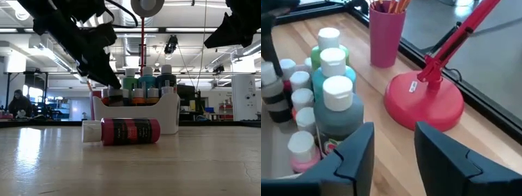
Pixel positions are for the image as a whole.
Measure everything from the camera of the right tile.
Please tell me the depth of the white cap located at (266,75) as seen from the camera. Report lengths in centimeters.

Roughly 27.9 cm

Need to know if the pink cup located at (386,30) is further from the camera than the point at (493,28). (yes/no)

No

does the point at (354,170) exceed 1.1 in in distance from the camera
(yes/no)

Yes

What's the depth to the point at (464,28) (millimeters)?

Roughly 370 mm

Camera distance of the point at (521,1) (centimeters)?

Roughly 349.3 cm

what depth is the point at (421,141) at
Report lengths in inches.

Roughly 3.9 in

